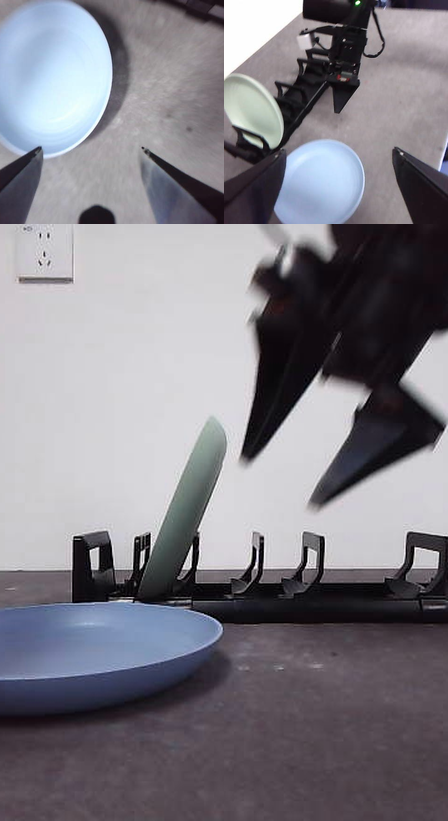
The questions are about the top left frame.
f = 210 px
Along the tool axis, the blue plate located at (x=46, y=75) sits beyond the tool tip by 17.5 cm.
Taken left-right from the claw, the blue plate located at (x=46, y=75) is located 6.6 cm to the left.
